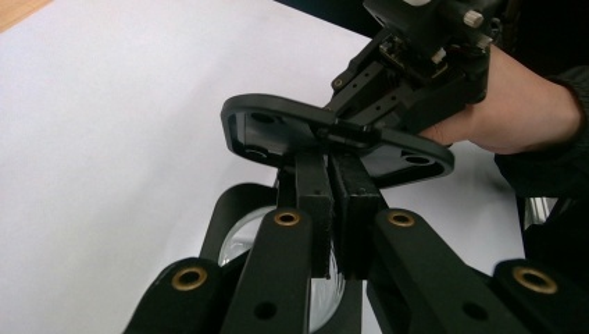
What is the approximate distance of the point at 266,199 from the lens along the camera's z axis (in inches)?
5.61

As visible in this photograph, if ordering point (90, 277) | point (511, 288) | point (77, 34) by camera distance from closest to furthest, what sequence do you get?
1. point (511, 288)
2. point (90, 277)
3. point (77, 34)

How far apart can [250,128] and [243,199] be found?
0.048 meters

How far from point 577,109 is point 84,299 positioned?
0.326 meters

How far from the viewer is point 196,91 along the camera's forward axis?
28.1 cm

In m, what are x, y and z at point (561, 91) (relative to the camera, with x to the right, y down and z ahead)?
(0.172, -0.048, 0.191)

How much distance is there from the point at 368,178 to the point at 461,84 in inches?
4.05

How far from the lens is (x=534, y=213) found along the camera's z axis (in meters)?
0.300

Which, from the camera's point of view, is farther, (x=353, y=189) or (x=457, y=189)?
(x=457, y=189)

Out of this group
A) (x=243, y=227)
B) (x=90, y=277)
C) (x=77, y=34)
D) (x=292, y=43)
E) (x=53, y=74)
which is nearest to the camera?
(x=243, y=227)

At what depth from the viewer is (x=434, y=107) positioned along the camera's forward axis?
16.1 centimetres

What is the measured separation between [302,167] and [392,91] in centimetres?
11.2

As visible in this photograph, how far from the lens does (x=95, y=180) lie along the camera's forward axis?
0.708 ft

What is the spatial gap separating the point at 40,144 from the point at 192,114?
112 mm

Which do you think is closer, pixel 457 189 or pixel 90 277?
pixel 90 277

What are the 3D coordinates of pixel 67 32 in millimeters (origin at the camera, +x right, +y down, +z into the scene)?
(-217, -128, 287)

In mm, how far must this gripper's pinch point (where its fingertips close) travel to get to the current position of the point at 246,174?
144

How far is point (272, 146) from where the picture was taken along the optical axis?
120 millimetres

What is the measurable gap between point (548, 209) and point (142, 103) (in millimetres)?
402

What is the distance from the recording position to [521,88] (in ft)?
0.597

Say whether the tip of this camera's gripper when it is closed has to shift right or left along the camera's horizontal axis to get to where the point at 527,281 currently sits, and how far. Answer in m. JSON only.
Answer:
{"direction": "right", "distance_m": 0.034}

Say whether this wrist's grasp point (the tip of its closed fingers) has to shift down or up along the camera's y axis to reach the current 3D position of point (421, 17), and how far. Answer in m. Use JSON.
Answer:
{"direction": "up", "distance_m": 0.074}

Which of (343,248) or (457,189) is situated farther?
(457,189)

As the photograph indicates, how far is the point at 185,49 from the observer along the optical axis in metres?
0.308

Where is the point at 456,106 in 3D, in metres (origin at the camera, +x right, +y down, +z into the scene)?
(0.089, -0.032, 0.162)

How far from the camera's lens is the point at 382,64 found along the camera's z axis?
0.188 meters

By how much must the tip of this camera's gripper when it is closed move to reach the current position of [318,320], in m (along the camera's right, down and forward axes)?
(0.000, 0.057, 0.011)
